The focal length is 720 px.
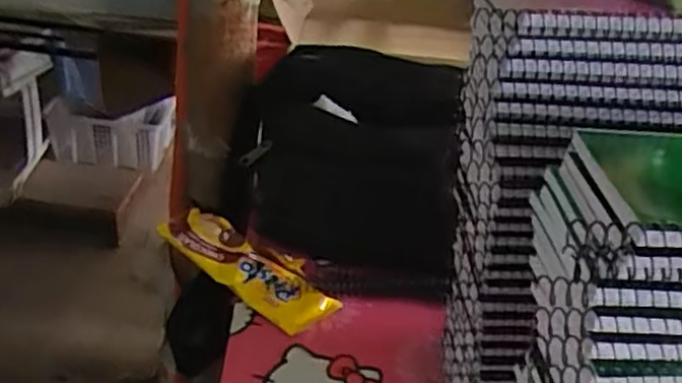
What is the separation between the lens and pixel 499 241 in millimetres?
401

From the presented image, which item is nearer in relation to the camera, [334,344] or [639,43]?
[639,43]

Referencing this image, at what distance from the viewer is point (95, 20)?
60.19 inches

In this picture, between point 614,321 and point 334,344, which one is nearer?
point 614,321

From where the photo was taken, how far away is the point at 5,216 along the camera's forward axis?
1.990 metres

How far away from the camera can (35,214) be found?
1984mm

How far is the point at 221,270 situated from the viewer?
0.581m

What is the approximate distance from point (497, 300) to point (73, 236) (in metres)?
1.754

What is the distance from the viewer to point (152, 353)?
1664 millimetres

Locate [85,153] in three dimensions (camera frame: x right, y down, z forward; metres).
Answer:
(-0.737, -0.108, 2.067)

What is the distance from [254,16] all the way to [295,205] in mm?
175

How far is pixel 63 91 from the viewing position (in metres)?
2.085

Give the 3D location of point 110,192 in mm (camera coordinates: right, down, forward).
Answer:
(-643, 3, 1995)

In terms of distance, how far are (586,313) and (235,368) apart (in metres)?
0.301

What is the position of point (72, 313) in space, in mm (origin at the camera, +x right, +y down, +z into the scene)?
(-680, 309, 1816)

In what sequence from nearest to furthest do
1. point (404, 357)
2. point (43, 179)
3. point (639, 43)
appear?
1. point (639, 43)
2. point (404, 357)
3. point (43, 179)

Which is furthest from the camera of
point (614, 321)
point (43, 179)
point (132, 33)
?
point (43, 179)

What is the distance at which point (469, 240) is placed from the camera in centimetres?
40.4

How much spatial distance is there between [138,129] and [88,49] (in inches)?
16.64

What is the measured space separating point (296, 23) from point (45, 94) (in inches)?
56.52

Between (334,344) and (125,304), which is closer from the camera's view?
(334,344)

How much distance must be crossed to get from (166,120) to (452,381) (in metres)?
1.717

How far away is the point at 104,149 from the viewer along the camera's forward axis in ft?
6.807
